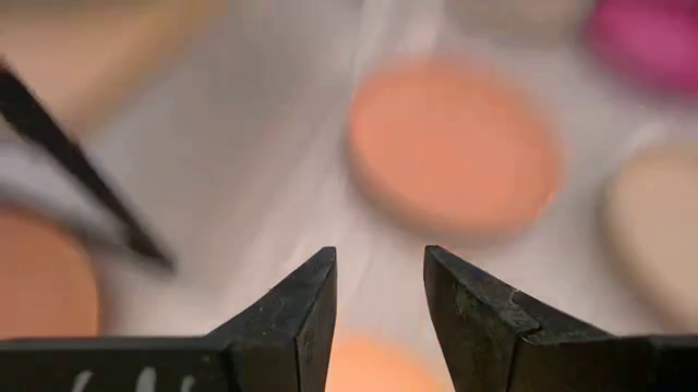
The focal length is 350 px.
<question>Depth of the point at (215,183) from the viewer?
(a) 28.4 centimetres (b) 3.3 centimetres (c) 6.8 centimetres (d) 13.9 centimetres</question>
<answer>(a)</answer>
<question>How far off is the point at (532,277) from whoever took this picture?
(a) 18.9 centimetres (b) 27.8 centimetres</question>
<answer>(b)</answer>
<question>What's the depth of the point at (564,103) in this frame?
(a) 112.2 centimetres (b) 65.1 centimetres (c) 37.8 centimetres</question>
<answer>(c)</answer>
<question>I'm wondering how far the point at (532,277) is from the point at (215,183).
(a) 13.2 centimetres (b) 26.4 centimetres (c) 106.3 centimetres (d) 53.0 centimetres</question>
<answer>(b)</answer>
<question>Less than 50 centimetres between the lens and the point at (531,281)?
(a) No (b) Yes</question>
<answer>(b)</answer>
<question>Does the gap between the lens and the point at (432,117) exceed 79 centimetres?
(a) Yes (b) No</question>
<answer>(b)</answer>
